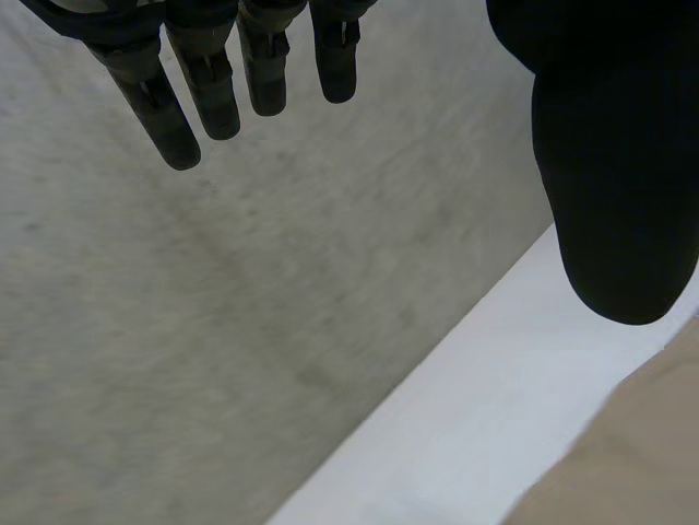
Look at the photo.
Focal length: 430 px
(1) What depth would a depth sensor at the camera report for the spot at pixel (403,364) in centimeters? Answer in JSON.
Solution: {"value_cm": 69.4}
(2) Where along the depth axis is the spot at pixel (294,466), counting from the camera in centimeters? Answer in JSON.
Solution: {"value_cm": 60.0}
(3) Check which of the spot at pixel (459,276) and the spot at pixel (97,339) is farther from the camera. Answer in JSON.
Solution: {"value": "spot at pixel (459,276)"}
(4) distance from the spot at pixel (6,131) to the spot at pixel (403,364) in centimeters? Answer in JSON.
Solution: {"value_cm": 63.7}
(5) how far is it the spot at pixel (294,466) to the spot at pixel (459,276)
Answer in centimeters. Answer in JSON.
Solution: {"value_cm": 41.7}
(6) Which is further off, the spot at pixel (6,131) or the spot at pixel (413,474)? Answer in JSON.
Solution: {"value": "spot at pixel (6,131)"}
